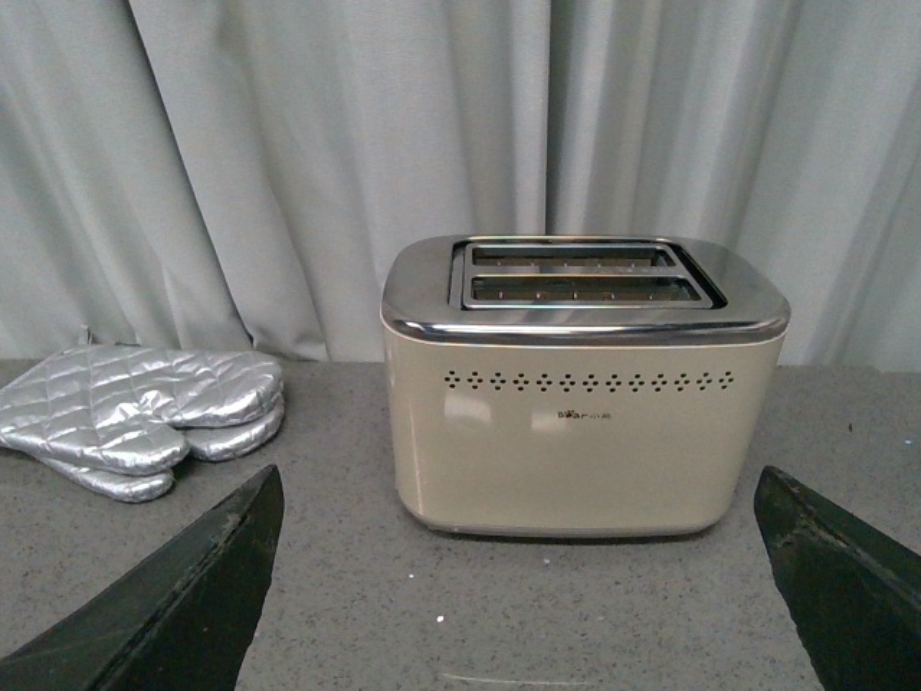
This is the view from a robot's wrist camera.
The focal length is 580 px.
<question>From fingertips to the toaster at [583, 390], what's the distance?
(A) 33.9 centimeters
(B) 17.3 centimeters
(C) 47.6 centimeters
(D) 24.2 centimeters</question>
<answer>D</answer>
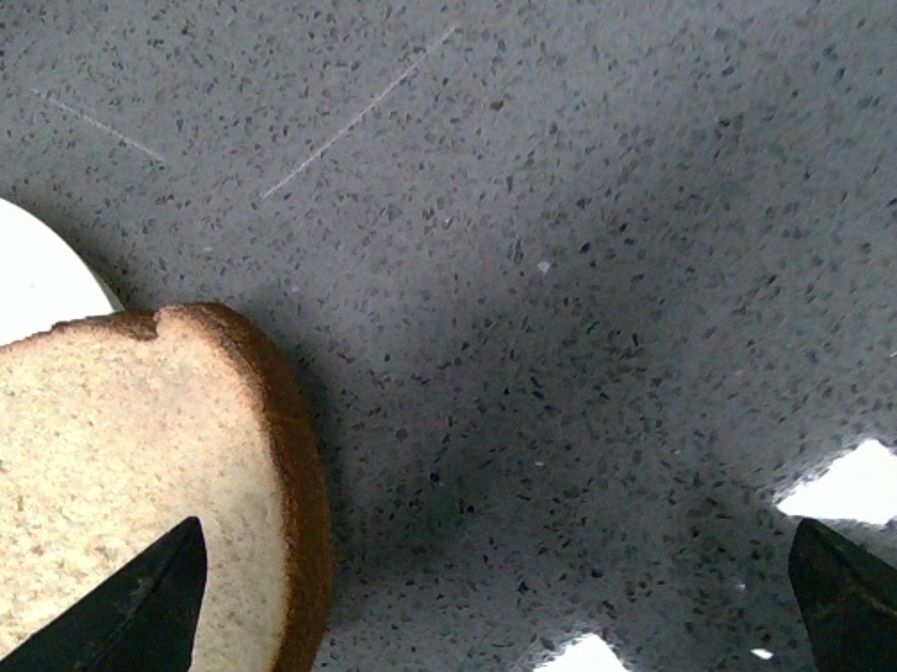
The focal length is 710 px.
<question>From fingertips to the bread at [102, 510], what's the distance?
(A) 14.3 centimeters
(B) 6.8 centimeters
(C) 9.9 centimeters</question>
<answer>C</answer>
